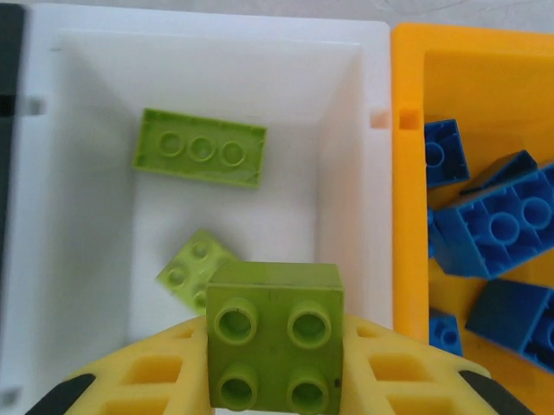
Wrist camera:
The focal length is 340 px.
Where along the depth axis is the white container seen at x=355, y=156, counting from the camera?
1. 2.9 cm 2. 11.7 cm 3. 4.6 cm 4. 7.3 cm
2
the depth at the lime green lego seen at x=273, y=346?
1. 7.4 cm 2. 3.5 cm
1
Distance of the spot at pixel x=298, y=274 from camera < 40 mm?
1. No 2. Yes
1
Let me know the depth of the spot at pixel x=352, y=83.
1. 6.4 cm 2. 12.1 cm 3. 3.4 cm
2
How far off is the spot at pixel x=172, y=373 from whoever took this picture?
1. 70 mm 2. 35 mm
1
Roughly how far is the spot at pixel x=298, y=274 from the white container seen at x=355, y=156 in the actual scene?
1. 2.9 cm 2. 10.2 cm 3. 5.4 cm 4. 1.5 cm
3
